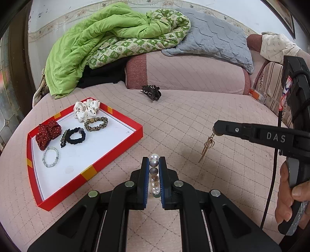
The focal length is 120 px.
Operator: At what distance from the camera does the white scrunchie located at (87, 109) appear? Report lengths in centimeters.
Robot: 30.0
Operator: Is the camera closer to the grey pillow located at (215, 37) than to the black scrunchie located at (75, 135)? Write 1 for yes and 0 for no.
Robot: 0
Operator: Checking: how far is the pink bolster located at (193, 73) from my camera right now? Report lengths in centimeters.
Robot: 52.7
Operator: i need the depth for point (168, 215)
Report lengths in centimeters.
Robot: 14.6
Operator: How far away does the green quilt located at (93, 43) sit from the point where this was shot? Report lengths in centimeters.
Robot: 42.0
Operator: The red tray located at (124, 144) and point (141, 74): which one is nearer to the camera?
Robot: red tray located at (124, 144)
